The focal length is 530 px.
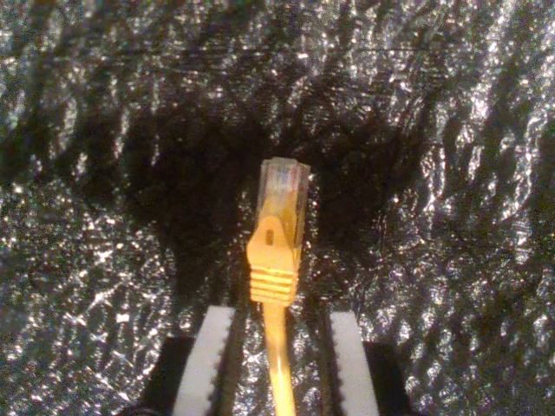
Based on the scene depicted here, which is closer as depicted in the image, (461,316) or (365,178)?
(365,178)

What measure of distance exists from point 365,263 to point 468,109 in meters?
0.050

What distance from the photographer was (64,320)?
0.145 metres

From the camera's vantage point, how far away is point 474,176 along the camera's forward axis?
0.143 meters

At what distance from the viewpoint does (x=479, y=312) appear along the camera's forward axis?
0.162 meters

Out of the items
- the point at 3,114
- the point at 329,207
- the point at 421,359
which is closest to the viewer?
the point at 3,114

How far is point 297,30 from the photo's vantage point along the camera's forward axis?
124mm

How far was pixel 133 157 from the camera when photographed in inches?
5.12

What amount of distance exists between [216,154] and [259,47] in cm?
2.8

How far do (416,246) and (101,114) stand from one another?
0.090 meters

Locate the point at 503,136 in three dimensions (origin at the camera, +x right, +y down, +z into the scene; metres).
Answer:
(0.058, -0.018, 0.140)

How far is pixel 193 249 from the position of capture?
142mm

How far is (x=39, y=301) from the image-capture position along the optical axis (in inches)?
5.59

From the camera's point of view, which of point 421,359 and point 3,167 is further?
point 421,359

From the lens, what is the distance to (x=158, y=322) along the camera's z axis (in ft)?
0.491

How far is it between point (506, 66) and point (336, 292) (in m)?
0.075

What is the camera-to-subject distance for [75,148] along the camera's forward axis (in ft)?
0.416

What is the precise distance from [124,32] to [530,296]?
0.446 feet

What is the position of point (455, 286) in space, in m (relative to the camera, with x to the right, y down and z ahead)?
(0.051, 0.024, 0.157)

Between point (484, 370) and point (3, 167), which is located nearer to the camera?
point (3, 167)

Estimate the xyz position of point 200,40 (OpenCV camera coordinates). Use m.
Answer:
(-0.019, -0.038, 0.121)

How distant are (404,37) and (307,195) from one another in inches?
1.79

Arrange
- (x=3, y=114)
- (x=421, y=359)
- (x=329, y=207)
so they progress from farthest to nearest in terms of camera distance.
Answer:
1. (x=421, y=359)
2. (x=329, y=207)
3. (x=3, y=114)
